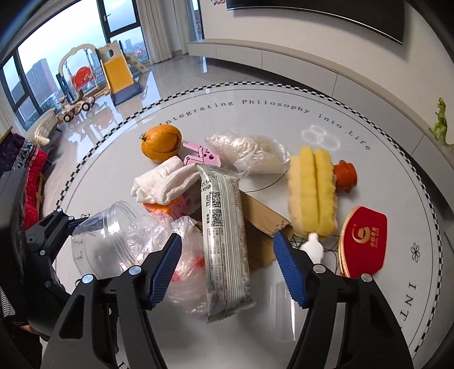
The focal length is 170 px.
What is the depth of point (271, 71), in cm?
111.0
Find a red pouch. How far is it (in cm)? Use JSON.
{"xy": [366, 241], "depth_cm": 13.1}
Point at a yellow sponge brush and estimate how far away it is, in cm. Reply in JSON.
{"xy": [312, 193], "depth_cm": 15.0}
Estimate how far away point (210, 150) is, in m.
0.22
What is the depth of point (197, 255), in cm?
13.1
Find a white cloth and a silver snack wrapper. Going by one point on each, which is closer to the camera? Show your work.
White cloth: pixel (162, 184), depth ~ 15.3 cm
Silver snack wrapper: pixel (224, 236), depth ~ 12.9 cm
Comparison: 12.9 < 15.3
Answer: silver snack wrapper
